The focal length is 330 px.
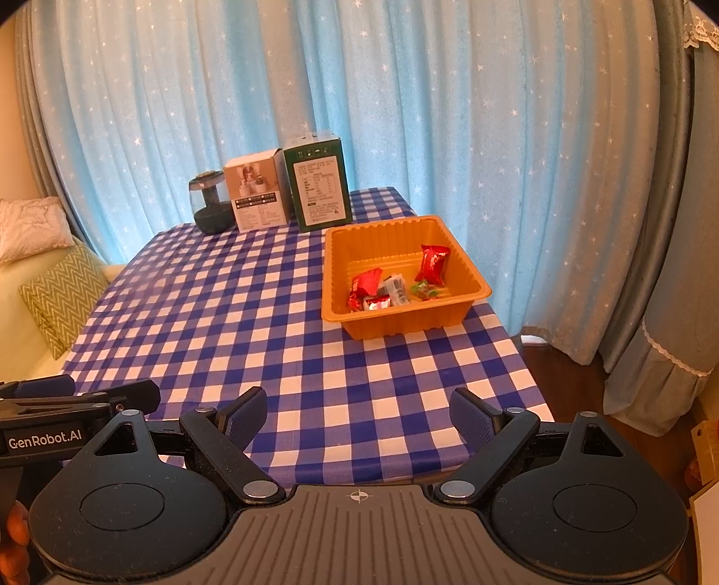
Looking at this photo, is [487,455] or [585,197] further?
[585,197]

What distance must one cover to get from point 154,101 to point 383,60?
2.685 ft

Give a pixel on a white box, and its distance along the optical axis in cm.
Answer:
(259, 196), 77.1 cm

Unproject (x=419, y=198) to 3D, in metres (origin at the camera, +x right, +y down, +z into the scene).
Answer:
(0.196, -0.367, 1.039)

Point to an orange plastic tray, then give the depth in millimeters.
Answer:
(468,270), 449 millimeters

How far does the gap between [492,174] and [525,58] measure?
15.44 inches

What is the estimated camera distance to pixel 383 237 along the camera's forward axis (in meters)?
0.608

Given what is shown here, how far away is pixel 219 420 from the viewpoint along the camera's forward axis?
0.296 ft

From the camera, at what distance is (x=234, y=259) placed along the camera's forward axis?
27.40 inches

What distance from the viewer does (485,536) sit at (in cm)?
4.3

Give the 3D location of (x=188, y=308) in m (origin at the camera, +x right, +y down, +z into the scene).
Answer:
(-0.320, -0.007, 0.575)

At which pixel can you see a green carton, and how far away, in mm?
(319,182), 695 mm

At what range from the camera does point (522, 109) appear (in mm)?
751

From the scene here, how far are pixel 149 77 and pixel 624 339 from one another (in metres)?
2.033

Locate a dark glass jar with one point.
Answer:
[211,203]

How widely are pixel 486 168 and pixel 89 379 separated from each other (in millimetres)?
1116

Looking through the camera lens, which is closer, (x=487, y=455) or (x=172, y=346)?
(x=487, y=455)

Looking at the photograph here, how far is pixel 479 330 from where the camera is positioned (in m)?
0.440

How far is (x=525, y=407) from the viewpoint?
33.3 cm

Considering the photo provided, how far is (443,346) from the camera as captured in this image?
16.84 inches

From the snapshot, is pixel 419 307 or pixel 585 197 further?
pixel 585 197
